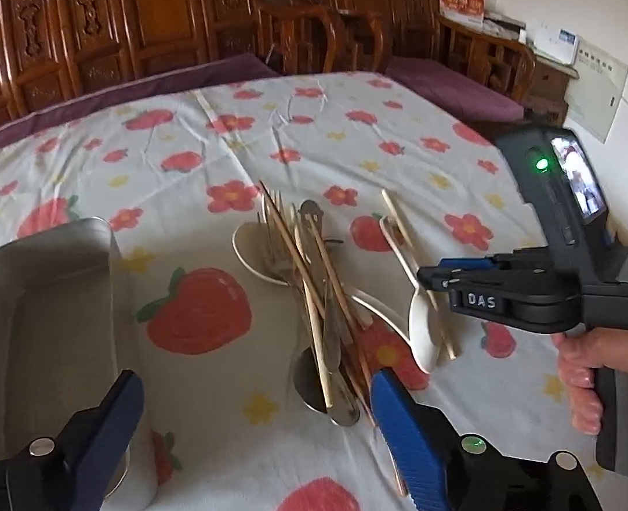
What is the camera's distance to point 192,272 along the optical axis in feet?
0.90

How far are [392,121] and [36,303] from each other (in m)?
0.52

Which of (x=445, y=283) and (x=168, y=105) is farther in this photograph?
(x=168, y=105)

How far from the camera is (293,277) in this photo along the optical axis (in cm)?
26.0

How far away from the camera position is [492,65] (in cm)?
112.3

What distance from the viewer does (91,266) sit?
10.16 inches

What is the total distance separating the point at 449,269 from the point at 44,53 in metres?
1.31

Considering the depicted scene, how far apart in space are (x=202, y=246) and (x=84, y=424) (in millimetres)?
233

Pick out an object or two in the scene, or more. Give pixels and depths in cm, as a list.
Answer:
- flowered tablecloth [200, 164]: 38.7 cm
- grey metal tin [44, 327]: 21.6 cm

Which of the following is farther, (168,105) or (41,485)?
(168,105)

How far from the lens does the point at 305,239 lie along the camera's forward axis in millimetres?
275

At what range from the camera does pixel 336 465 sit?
18.0 centimetres

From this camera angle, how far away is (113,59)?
92.1 cm

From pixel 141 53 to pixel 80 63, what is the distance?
212 millimetres

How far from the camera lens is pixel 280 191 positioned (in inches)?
14.03

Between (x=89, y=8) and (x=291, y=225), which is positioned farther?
(x=89, y=8)

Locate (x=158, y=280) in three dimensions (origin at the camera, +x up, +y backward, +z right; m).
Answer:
(-0.019, -0.264, -0.123)

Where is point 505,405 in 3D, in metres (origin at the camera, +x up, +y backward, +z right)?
(-0.101, -0.212, 0.141)
